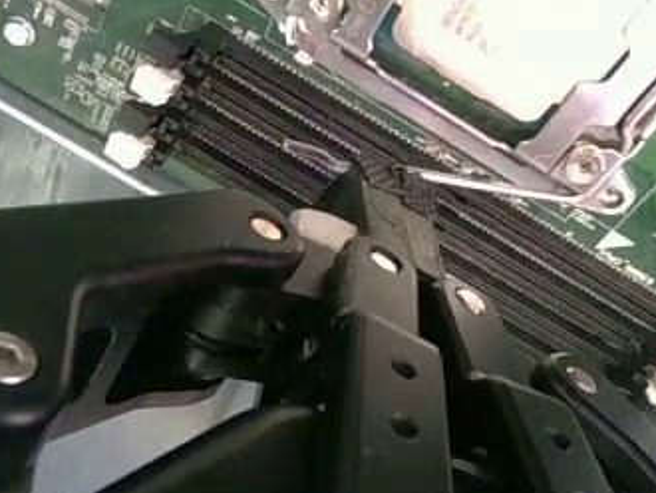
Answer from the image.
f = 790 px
Measured from the camera, the point at (56, 16) sits behind the point at (627, 490) by 9.3 cm.
distance from the point at (627, 490) to the point at (4, 100) is roughly 17.8 cm
The point at (4, 100) is at a depth of 20.8 cm.
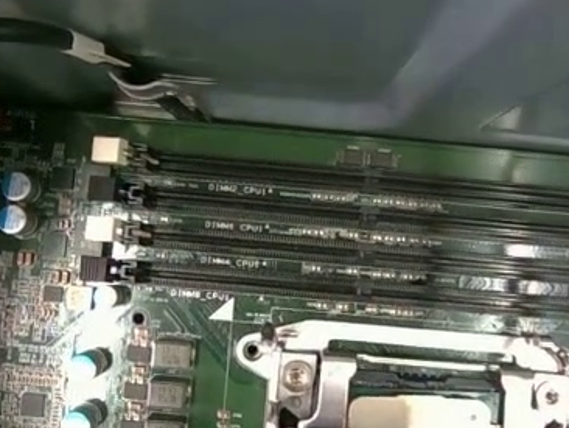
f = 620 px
distance from the point at (3, 223) to the point at (274, 371) is roughly 8.2 cm
The point at (509, 235) is at a depth of 17.4 cm.
